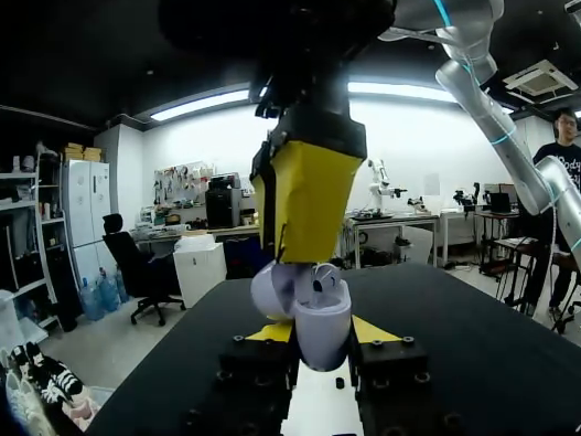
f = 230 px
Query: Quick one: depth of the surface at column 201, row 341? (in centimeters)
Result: 36.6 centimeters.
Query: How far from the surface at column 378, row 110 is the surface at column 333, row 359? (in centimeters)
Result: 350.2 centimeters.
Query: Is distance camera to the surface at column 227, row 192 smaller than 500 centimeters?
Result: Yes.
